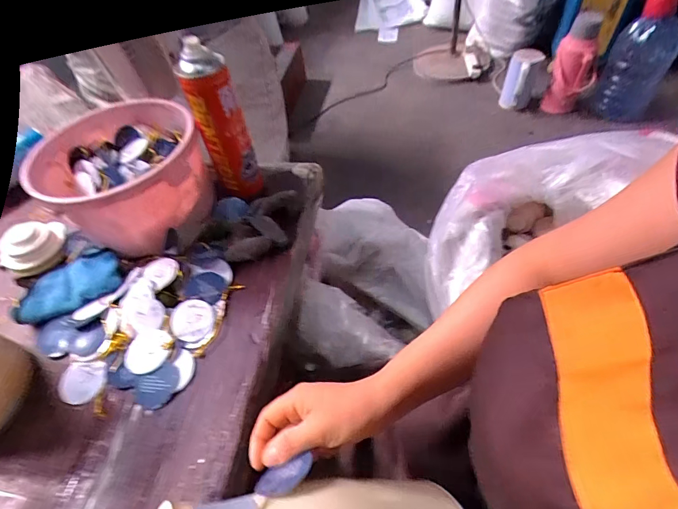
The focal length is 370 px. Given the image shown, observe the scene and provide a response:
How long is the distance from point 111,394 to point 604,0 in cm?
176.3

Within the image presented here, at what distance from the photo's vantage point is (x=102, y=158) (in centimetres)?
54.3

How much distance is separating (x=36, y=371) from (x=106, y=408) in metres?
0.115

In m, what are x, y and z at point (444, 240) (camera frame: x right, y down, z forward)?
(0.192, -0.025, 0.682)

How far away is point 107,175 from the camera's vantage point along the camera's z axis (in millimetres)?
538

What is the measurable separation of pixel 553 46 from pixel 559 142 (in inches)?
45.45

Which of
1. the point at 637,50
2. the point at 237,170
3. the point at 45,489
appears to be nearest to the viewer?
the point at 45,489

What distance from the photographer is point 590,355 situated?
0.715 feet

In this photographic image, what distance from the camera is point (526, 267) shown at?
0.350m

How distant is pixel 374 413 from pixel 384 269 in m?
0.439

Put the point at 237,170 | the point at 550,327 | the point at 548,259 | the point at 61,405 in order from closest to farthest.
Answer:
1. the point at 550,327
2. the point at 548,259
3. the point at 61,405
4. the point at 237,170

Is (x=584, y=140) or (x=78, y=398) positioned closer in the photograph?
(x=78, y=398)

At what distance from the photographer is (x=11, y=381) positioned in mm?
419

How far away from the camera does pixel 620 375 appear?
19.8 cm

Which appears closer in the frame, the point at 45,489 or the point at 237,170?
the point at 45,489

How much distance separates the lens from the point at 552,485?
19.5 cm

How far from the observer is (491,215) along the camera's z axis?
0.657 meters

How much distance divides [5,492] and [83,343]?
15.5cm

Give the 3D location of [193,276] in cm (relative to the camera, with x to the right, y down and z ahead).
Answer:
(-19.4, 2.9, 49.9)

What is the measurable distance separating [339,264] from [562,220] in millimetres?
380

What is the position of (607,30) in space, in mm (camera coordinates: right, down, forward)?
(938, -783, 1302)

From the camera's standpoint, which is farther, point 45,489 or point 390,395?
point 45,489

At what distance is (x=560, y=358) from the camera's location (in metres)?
0.233
